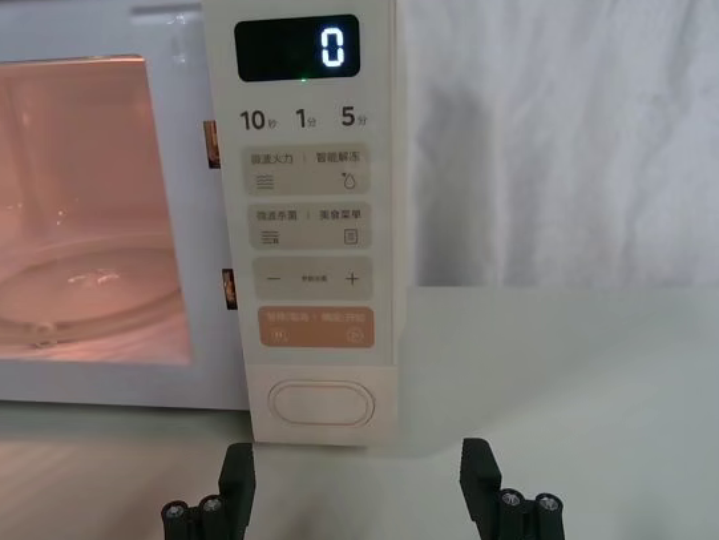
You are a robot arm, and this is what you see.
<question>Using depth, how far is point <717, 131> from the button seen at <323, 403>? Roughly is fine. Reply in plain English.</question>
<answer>Just about 0.52 metres.</answer>
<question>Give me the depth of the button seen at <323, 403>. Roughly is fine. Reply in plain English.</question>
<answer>It's about 0.28 metres away.</answer>
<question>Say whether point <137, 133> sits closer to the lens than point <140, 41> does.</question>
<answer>no</answer>
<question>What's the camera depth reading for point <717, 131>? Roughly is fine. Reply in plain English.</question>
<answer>The camera is 0.56 metres from point <717, 131>.</answer>
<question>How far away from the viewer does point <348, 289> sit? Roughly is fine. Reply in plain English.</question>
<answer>I'd say 0.26 metres.</answer>
